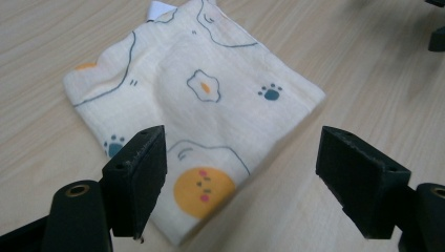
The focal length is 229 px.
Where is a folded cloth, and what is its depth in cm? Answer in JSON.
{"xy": [194, 105], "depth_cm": 16.4}
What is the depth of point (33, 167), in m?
0.149
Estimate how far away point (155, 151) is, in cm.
8.7
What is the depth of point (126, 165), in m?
0.067
